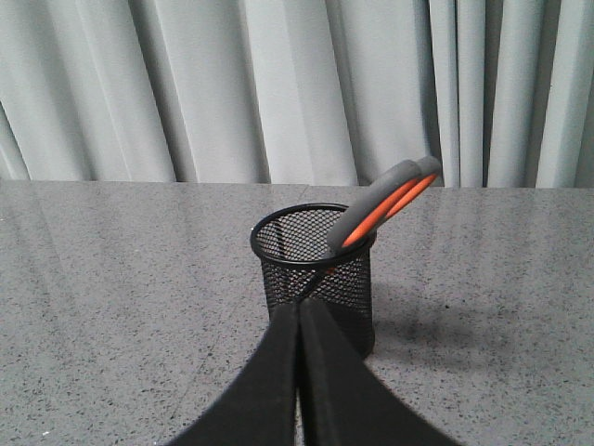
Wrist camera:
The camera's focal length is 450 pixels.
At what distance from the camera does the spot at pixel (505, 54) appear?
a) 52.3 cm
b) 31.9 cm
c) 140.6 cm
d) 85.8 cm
a
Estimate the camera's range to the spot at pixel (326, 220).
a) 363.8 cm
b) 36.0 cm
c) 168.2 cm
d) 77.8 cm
b
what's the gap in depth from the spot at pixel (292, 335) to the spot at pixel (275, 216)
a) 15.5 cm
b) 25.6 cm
b
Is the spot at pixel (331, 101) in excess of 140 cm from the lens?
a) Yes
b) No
b
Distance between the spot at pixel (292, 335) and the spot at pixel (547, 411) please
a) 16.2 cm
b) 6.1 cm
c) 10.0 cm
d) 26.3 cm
d
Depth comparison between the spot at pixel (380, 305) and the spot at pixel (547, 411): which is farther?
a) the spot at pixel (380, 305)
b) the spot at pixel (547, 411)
a
